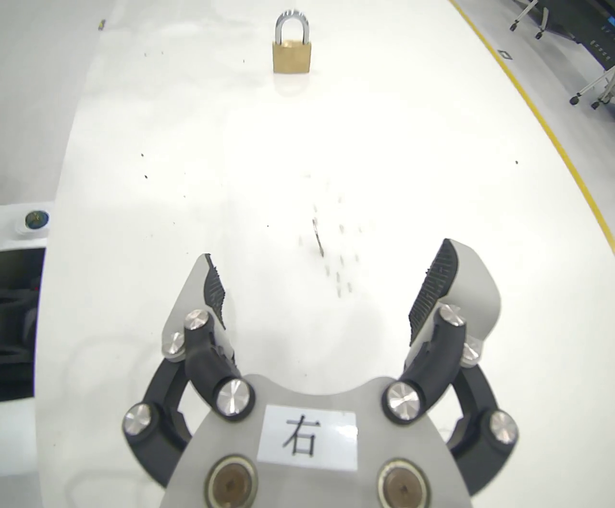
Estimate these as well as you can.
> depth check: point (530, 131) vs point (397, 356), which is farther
point (530, 131)
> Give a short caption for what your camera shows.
Open gripper facing a brass padlock on a table
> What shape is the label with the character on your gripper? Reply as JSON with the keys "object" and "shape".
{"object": "label", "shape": "rectangle"}
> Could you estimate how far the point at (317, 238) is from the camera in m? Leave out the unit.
0.200
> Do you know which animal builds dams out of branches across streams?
The beaver
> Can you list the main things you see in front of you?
Padlock, white table, gripper, yellow floor line, chair legs
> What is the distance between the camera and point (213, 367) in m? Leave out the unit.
0.066
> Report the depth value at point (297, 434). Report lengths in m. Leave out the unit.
0.050
